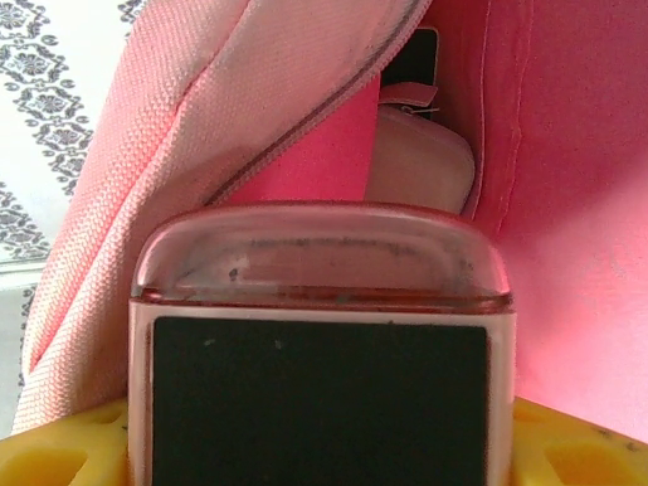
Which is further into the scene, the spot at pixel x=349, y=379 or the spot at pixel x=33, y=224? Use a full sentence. When the spot at pixel x=349, y=379 and the spot at pixel x=33, y=224 are compared by camera distance, the farther is the spot at pixel x=33, y=224.
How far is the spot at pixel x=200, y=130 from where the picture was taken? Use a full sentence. The distance between the camera and the spot at pixel x=200, y=130 comes out to 0.086m.
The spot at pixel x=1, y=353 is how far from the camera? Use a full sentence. The z-distance from the camera to the spot at pixel x=1, y=353 is 0.798m.
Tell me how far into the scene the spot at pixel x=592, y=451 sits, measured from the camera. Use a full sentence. From where the picture was taken, the spot at pixel x=592, y=451 is about 0.072m away.
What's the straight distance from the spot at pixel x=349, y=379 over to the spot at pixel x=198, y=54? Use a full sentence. The Euclidean distance from the spot at pixel x=349, y=379 to the spot at pixel x=198, y=54 measures 0.059m.
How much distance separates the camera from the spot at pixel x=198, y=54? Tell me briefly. The scene depth at the spot at pixel x=198, y=54 is 0.083m.
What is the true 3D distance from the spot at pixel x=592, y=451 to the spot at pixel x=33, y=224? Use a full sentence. The 3D distance between the spot at pixel x=592, y=451 and the spot at pixel x=33, y=224 comes to 0.839m.
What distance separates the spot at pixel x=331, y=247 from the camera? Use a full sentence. The distance between the lens and the spot at pixel x=331, y=247 is 0.075m.
